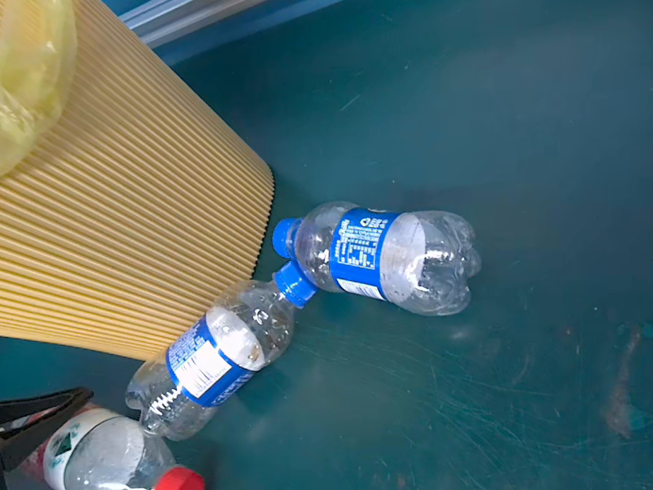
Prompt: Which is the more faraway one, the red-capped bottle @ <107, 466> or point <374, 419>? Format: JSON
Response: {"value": "red-capped bottle @ <107, 466>"}

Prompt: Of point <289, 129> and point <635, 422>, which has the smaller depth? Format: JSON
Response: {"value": "point <635, 422>"}

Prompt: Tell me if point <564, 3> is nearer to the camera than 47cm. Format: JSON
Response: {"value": true}

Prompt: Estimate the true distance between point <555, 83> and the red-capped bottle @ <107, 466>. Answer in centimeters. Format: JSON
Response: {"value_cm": 42.0}

